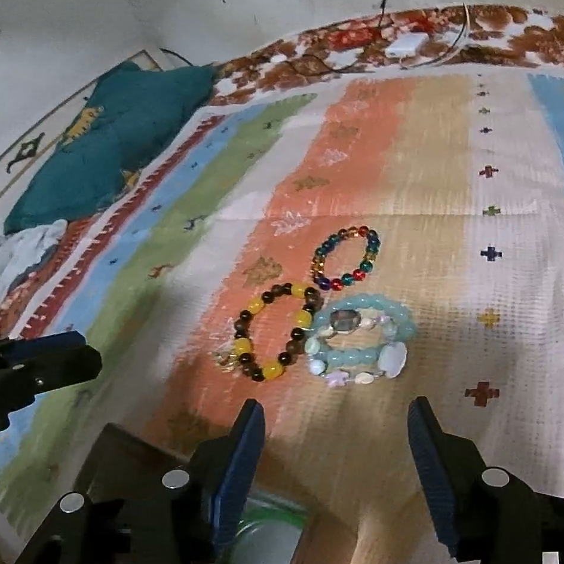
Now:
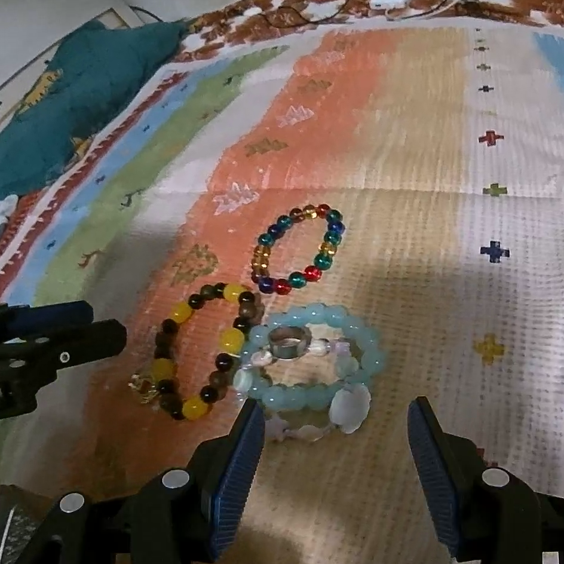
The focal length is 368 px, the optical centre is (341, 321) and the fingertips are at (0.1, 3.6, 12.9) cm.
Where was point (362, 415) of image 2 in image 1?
[401, 364]
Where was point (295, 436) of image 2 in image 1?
[353, 381]
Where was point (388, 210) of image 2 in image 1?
[412, 229]
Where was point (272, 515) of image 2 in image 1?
[336, 439]
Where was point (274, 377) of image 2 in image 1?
[334, 346]
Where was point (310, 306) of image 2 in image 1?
[359, 296]
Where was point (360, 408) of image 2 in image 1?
[400, 359]
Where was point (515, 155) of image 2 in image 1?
[507, 183]
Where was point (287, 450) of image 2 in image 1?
[347, 392]
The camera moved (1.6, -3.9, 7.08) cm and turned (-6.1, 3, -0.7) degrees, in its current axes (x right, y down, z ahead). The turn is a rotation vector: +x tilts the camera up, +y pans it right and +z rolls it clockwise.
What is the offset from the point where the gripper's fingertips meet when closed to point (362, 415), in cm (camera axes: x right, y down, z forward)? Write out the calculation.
Match in image 1: (401, 364)
Lens distortion: small
Without the rotation = (401, 364) rotated by (6.1, -3, 0.7) degrees = (381, 325)
Parallax in y = 325 - 415 = -90 px
Pixels from centre = 325 - 321 = 4 px
Depth = (focal length * move down - pixels from centre * move ahead) / parallax = (368 * (-3.9) - 4 * 7.08) / (-90) = (-1435.2 - 28.32) / (-90) = -1463.52 / (-90) = 16.3 cm
Right of the camera = (x - centre x) * depth / focal length = (362 - 341) * 16.3 / 368 = 0.9 cm
Down from the camera = (y - centre y) * depth / focal length = (415 - 321) * 16.3 / 368 = 4.2 cm
Offset = (right, down, depth) - fingertips = (0.9, 4.2, 16.3) - (0.1, 3.6, 12.9) = (0.8, 0.6, 3.4) cm
Would closing now pinch that exact spot? no
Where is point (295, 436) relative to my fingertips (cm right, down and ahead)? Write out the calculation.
Match in image 1: (353, 381)
Lens distortion: small
Without the rotation = (353, 381) rotated by (6.1, -3, 0.7) degrees = (333, 341)
Parallax in y = 341 - 436 = -95 px
Pixels from centre = 341 - 321 = 20 px
Depth = (focal length * move down - pixels from centre * move ahead) / parallax = (368 * (-3.9) - 20 * 7.08) / (-95) = (-1435.2 - 141.6) / (-95) = -1576.8 / (-95) = 16.6 cm
Right of the camera: about -2.2 cm
Down from the camera: about 5.4 cm
Offset = (right, down, depth) - fingertips = (-2.2, 5.4, 16.6) - (0.1, 3.6, 12.9) = (-2.3, 1.8, 3.7) cm
Would closing now pinch that exact spot? no
